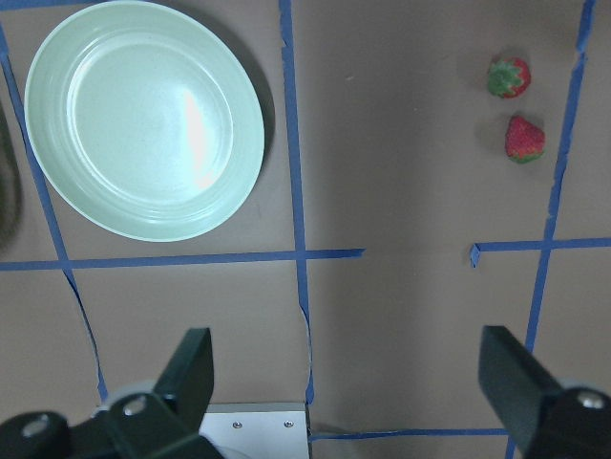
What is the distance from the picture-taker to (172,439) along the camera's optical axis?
0.083m

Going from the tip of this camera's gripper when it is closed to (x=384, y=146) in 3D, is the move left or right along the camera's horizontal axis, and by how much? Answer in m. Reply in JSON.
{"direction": "right", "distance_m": 0.051}

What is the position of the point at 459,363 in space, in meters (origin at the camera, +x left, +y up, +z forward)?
(-0.161, -0.149, 0.490)

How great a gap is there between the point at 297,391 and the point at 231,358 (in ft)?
0.281

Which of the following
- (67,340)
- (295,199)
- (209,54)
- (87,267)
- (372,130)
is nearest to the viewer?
(209,54)

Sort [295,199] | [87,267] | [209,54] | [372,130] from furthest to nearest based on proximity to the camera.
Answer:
[87,267], [295,199], [372,130], [209,54]

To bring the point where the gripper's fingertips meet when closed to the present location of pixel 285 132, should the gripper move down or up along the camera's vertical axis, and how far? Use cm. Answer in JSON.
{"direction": "up", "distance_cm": 12.2}

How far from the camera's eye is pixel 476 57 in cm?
36.5

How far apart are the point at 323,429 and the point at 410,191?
31.0 centimetres

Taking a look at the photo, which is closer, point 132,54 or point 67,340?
point 132,54

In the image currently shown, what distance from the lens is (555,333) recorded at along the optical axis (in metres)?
0.471

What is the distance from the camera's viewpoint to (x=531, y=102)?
378 millimetres

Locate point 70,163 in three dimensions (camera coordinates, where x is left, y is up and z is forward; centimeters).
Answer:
(21.4, 5.7, 39.2)

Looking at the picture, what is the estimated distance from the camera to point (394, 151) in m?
0.397

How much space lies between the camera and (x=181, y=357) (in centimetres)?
12.2

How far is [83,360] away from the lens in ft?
1.636

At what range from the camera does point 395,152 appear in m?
0.397

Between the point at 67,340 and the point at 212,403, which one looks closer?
the point at 67,340

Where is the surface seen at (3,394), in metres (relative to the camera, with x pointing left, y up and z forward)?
(0.365, -0.196, 0.522)

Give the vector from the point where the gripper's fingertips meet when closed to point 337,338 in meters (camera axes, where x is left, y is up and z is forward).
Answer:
(-0.015, -0.079, 0.320)

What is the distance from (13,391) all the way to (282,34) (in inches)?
19.76

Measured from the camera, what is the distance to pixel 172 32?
0.349 metres

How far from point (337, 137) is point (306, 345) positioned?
0.747ft

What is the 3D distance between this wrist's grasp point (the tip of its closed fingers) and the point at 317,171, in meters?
0.262

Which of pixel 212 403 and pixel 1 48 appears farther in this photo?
pixel 212 403

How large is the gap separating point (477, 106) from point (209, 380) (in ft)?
1.090

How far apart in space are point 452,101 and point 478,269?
0.548ft
